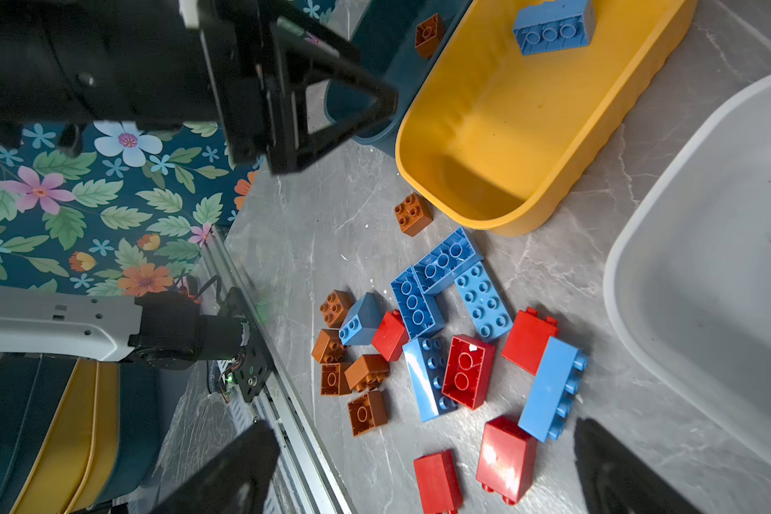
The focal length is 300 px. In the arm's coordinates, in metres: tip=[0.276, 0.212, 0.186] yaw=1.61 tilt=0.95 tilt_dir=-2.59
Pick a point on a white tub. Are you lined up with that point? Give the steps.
White tub: at (719, 278)
Spot straight below the gripper: (536, 404)
Offset right in the picture ≈ 0.113 m
Offset up in the picture ≈ 0.072 m
Picture right, in the arm's axes = (cos(yaw), sin(yaw)) = (cos(1.61), sin(1.61)) = (-0.039, 0.999)
Picture up, in the arm's axes = (-sin(yaw), cos(yaw)) = (-0.999, -0.039)
Move = offset right × picture right + offset up × picture up = 0.113 × (-0.039, 0.999) + 0.072 × (-0.999, -0.039) = (-0.076, 0.110) m
Goal = tip + move = (0.276, 0.212) + (-0.076, 0.110) = (0.200, 0.322) m
Length of the move = √((-0.076)² + 0.110²) = 0.134 m
Lined up (within 0.02 m)? 0.134 ≥ 0.02, so no
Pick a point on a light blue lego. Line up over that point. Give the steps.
Light blue lego: at (563, 361)
Spot straight below the gripper: (536, 404)
Offset right in the picture ≈ 0.021 m
Offset up in the picture ≈ 0.026 m
Picture right, in the arm's axes = (cos(yaw), sin(yaw)) = (cos(1.61), sin(1.61)) = (-0.039, 0.999)
Picture up, in the arm's axes = (-sin(yaw), cos(yaw)) = (-0.999, -0.039)
Move = offset right × picture right + offset up × picture up = 0.021 × (-0.039, 0.999) + 0.026 × (-0.999, -0.039) = (-0.027, 0.020) m
Goal = tip + move = (0.276, 0.212) + (-0.027, 0.020) = (0.249, 0.232) m
Length of the move = √((-0.027)² + 0.020²) = 0.034 m
Lined up to begin with (within 0.02 m)? 0.034 ≥ 0.02, so no
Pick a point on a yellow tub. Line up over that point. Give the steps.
Yellow tub: at (508, 122)
Spot straight below the gripper: (536, 404)
Offset right in the picture ≈ -0.002 m
Offset up in the picture ≈ 0.235 m
Picture right, in the arm's axes = (cos(yaw), sin(yaw)) = (cos(1.61), sin(1.61)) = (-0.039, 0.999)
Picture up, in the arm's axes = (-sin(yaw), cos(yaw)) = (-0.999, -0.039)
Move = offset right × picture right + offset up × picture up = -0.002 × (-0.039, 0.999) + 0.235 × (-0.999, -0.039) = (-0.235, -0.011) m
Goal = tip + move = (0.276, 0.212) + (-0.235, -0.011) = (0.041, 0.201) m
Length of the move = √((-0.235)² + (-0.011)²) = 0.235 m
Lined up to begin with (within 0.02 m)? 0.235 ≥ 0.02, so no
